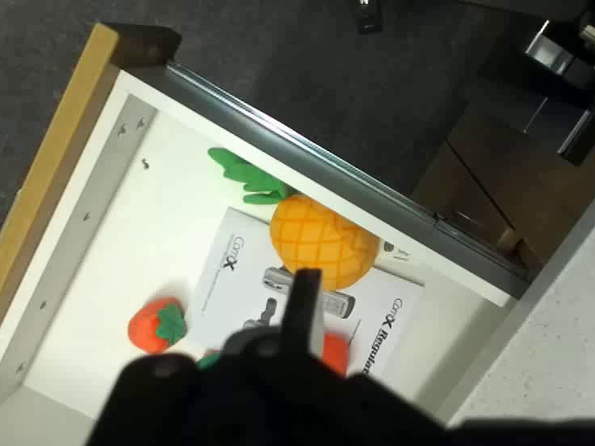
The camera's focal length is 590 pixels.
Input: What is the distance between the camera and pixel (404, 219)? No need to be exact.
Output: 0.52 metres.
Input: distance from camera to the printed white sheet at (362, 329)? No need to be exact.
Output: Roughly 0.61 metres from the viewpoint.
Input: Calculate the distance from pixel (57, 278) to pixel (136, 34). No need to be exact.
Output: Close to 0.25 metres.
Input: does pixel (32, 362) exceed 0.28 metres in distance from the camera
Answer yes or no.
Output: Yes.
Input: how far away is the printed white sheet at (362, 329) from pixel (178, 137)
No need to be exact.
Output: They're about 0.27 metres apart.
